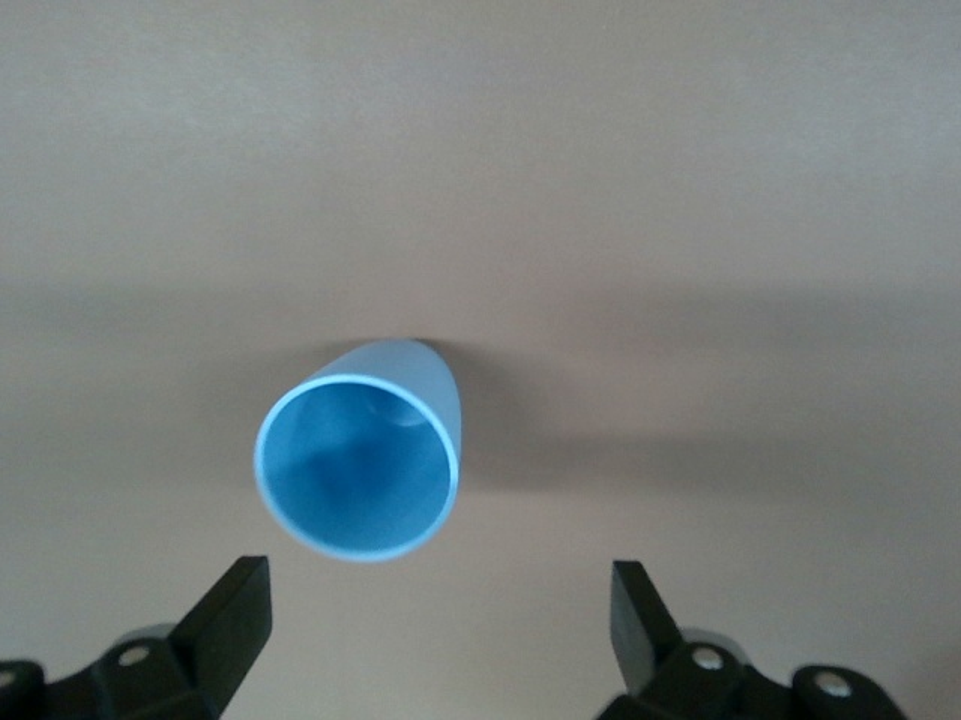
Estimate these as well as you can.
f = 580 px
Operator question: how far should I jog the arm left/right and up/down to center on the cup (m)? It needs 0.053 m left and 0.001 m up.
